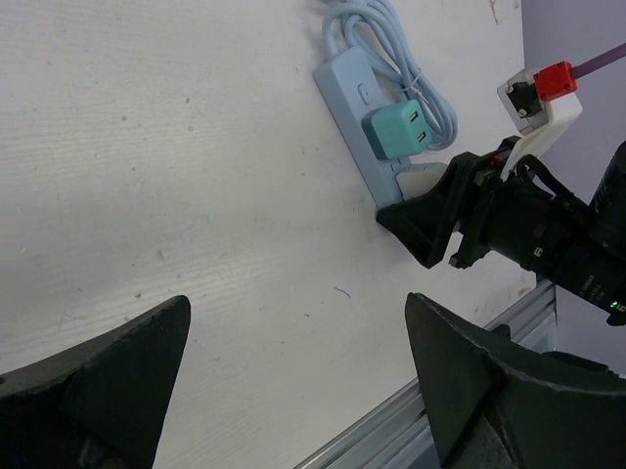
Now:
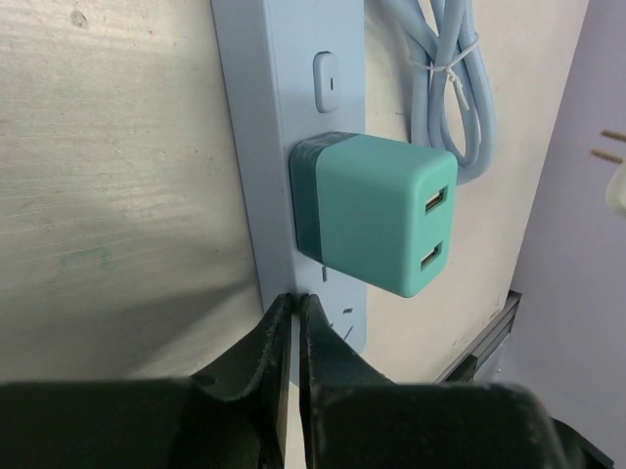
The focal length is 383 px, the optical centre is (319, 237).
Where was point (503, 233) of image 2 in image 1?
hidden
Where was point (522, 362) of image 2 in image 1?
[576, 337]
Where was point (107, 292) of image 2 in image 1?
[212, 232]
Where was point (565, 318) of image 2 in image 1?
hidden
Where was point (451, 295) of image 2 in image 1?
hidden
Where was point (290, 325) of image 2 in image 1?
on the gripper
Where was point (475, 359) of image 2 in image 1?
[508, 327]
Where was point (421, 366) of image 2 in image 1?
hidden
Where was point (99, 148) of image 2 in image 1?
[203, 170]
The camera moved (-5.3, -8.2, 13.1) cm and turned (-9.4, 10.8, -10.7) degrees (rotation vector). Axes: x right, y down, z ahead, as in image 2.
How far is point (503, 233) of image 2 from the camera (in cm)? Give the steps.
In image 1: hidden, so can't triangulate
Depth: about 45.9 cm
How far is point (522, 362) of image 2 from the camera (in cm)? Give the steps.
In image 1: (576, 337)
Lens distortion: small
With the camera's turn undone = (576, 337) rotated by (9.4, -10.8, 10.7) degrees = (462, 300)
Disparity in y = 300 - 362 = -62 px
Pixels from centre = 300 - 237 = 63 px
Depth = (focal length * move down - pixels from centre * move ahead) / disparity = (383 * (-8.2) - 63 * 13.1) / (-62) = (-3140.6 - 825.3) / (-62) = -3965.9 / (-62) = 64.0 cm
